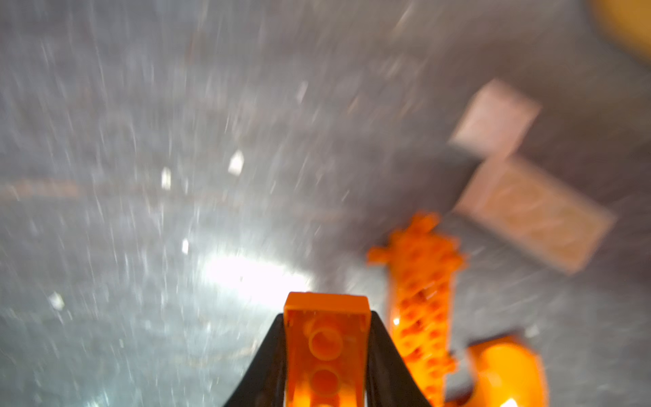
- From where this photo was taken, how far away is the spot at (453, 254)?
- About 13.0 cm.
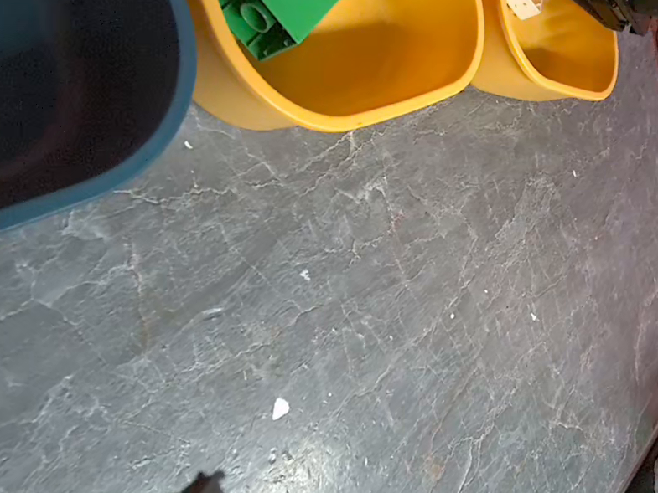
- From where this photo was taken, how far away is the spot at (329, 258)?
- About 31.6 cm.
